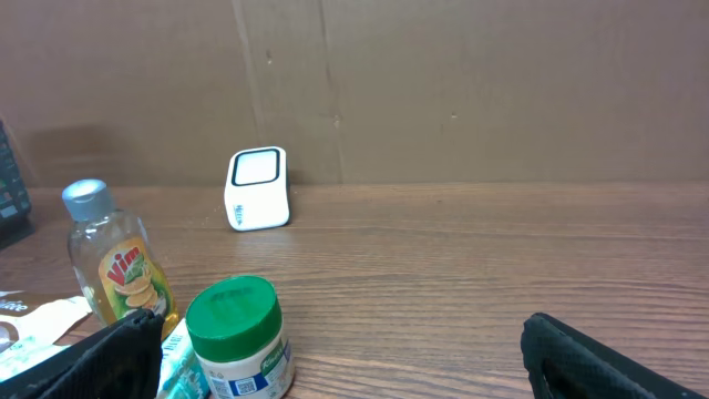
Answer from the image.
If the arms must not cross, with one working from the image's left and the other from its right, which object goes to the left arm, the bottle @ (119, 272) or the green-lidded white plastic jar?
the bottle
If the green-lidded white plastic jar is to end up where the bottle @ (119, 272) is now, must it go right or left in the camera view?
left
